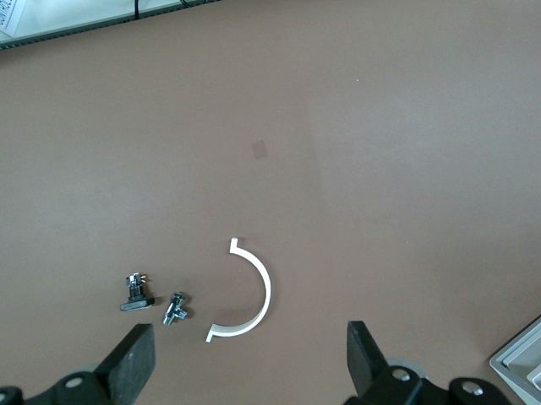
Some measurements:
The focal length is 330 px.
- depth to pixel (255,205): 0.599 metres
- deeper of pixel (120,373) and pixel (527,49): Pixel (527,49)
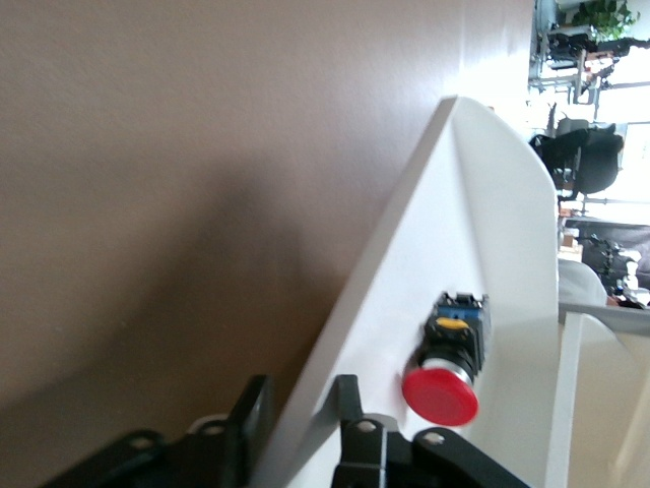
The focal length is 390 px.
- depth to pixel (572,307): 0.400 metres
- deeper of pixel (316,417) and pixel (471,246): Pixel (471,246)
